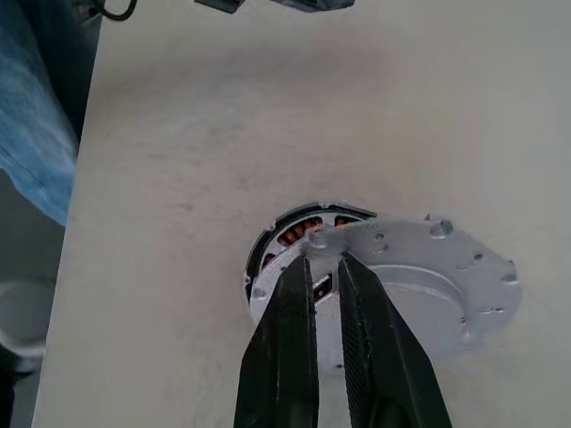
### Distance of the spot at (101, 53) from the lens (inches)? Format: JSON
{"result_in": 13}

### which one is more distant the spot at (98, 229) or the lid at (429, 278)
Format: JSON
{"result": "spot at (98, 229)"}

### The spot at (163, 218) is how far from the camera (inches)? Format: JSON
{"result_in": 9}

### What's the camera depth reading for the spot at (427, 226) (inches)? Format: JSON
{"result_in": 4}

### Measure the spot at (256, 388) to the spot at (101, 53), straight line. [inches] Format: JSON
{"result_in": 14}

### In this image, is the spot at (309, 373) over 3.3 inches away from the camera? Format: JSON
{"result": false}

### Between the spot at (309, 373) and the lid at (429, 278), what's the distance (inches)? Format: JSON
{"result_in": 2}

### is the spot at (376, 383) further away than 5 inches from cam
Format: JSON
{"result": false}

